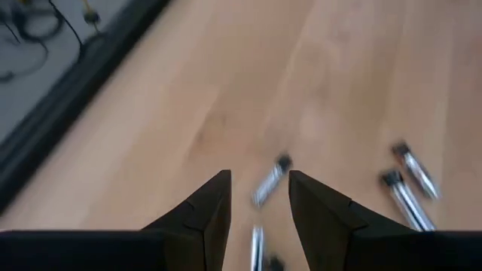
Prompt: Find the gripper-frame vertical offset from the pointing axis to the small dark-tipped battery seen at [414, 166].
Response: 24 mm down

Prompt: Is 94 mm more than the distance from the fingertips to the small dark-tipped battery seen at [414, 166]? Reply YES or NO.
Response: NO

